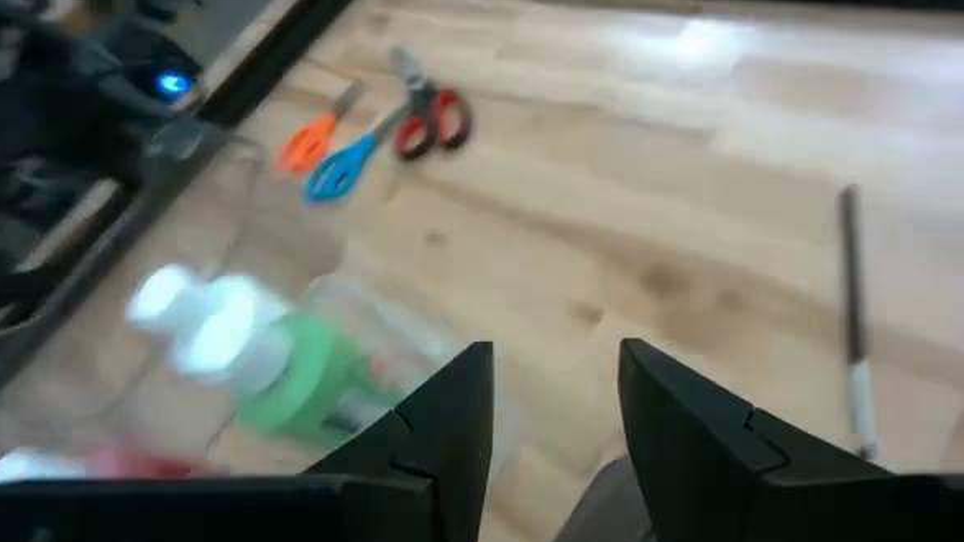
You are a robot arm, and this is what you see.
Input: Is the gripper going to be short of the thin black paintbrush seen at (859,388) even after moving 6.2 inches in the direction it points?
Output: No.
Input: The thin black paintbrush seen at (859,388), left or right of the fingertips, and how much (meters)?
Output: Right 0.154 meters.
